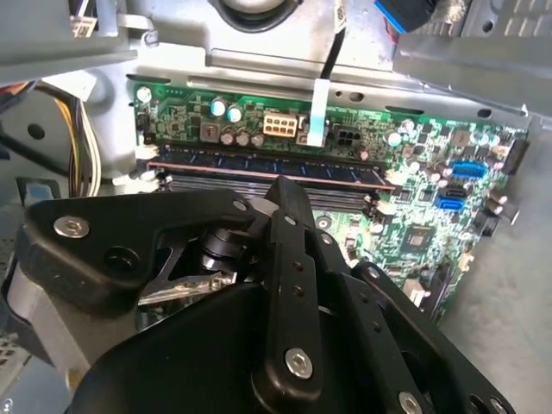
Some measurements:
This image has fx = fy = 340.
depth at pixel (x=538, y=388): 198 mm
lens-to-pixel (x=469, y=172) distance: 222 mm
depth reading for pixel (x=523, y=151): 215 mm
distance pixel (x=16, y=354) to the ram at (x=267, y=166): 140 mm
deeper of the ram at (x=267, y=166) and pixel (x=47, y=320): The ram at (x=267, y=166)
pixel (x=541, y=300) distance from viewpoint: 200 mm
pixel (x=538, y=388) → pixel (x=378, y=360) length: 199 mm
